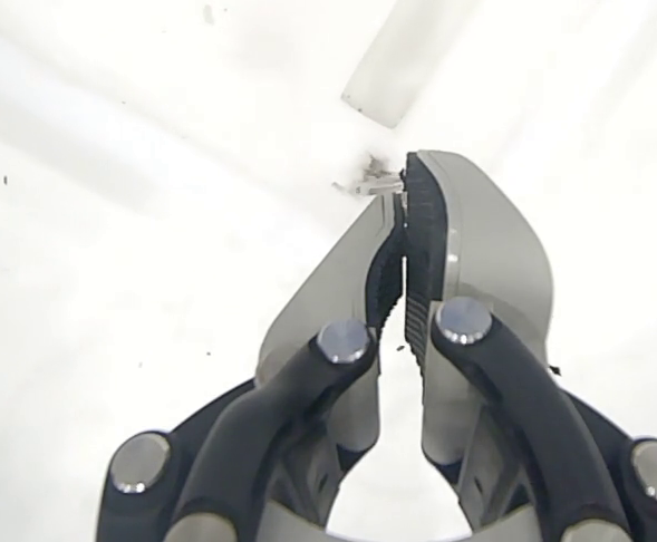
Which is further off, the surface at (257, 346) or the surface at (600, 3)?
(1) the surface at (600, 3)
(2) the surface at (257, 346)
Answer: (2) the surface at (257, 346)
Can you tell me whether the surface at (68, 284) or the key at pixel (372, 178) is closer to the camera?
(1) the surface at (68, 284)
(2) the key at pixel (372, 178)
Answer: (2) the key at pixel (372, 178)
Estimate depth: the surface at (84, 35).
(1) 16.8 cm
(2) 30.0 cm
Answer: (1) 16.8 cm
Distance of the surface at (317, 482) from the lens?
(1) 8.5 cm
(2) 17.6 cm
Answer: (1) 8.5 cm
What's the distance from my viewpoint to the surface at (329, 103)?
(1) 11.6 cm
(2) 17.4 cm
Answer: (2) 17.4 cm
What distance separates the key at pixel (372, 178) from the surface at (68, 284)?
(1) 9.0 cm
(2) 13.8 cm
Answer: (2) 13.8 cm
